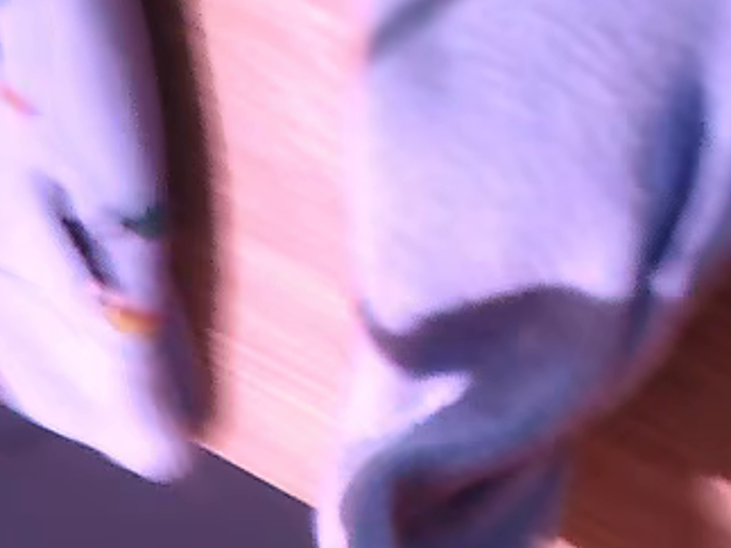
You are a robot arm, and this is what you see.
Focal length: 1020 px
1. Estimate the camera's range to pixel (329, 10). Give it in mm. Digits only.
162
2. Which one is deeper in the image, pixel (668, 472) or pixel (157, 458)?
pixel (157, 458)
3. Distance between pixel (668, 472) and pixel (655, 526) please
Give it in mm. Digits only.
11
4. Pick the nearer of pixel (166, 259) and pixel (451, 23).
pixel (451, 23)
